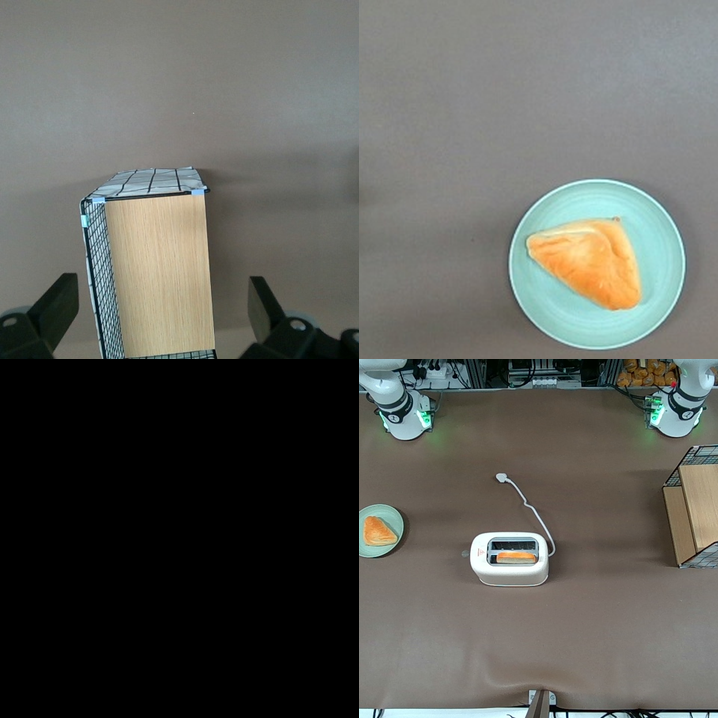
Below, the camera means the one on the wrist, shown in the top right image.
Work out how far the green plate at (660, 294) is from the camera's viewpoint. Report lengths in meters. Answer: About 0.589 m
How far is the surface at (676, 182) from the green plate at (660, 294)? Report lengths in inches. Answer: About 5.1 in
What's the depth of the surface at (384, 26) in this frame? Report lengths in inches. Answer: About 24.2 in
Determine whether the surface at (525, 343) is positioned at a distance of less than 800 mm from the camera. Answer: Yes
